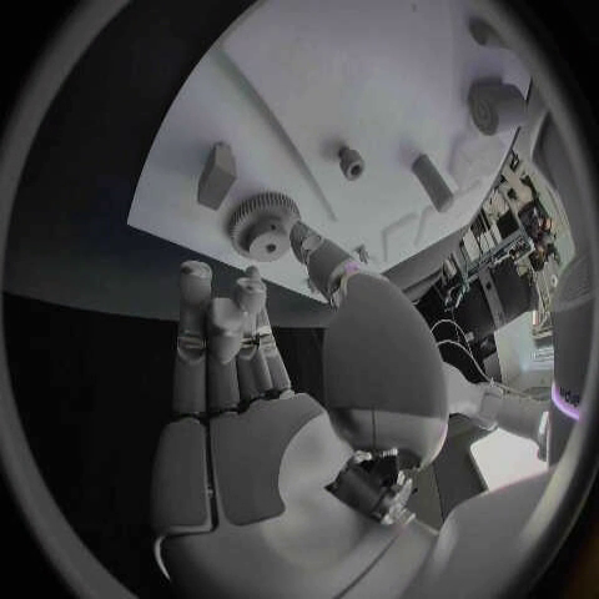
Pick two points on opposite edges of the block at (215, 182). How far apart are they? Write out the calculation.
Actual span ≈ 2.9 cm
Edge pixels: (207, 207), (229, 146)
Span in the image = √((229 − 207)² + (207 − 146)²) = 65 px
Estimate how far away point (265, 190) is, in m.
0.107
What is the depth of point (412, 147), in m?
0.089
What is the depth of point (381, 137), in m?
0.082
